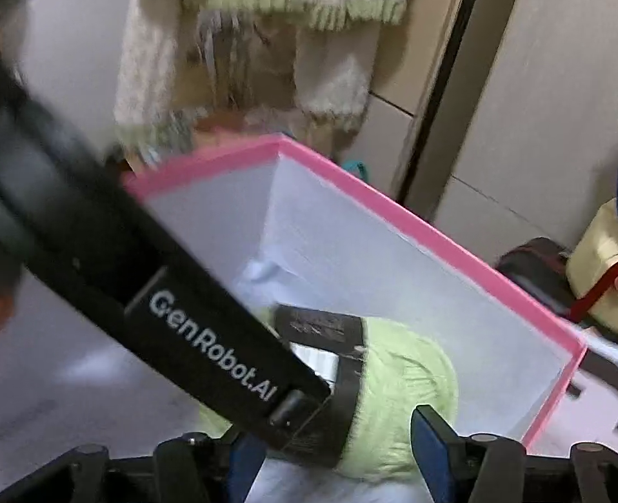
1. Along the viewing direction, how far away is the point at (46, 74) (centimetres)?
Depth: 118.2 cm.
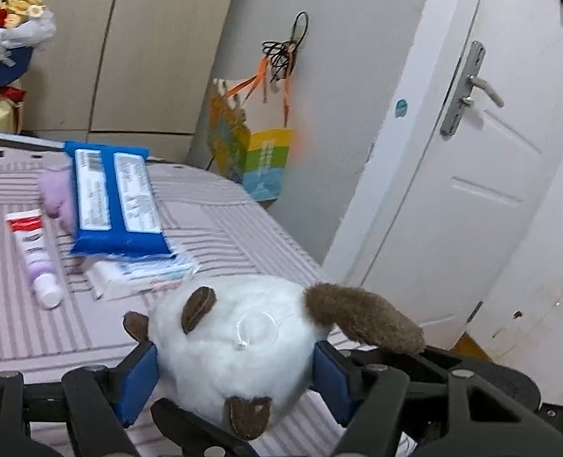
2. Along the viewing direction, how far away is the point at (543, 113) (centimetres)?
Depth: 97.8 cm.
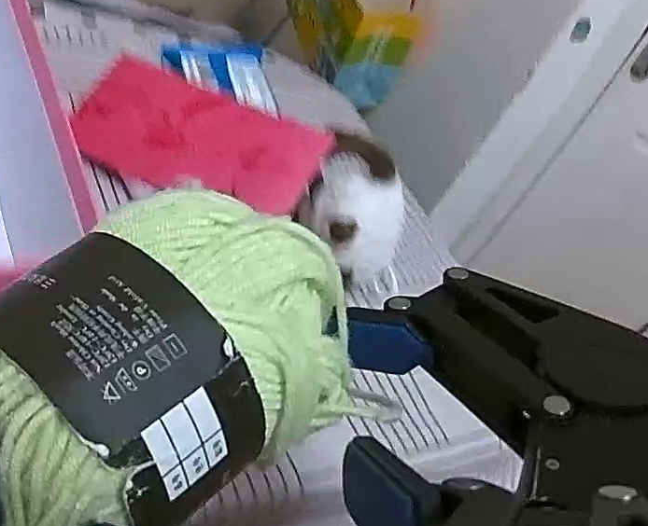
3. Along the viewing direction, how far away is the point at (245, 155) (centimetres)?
Depth: 45.1 cm.
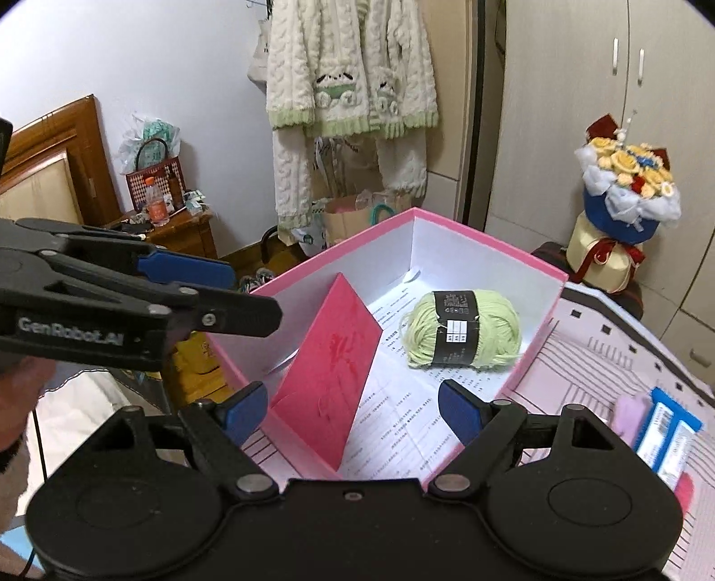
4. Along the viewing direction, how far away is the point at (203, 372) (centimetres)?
Depth: 112.1 cm.
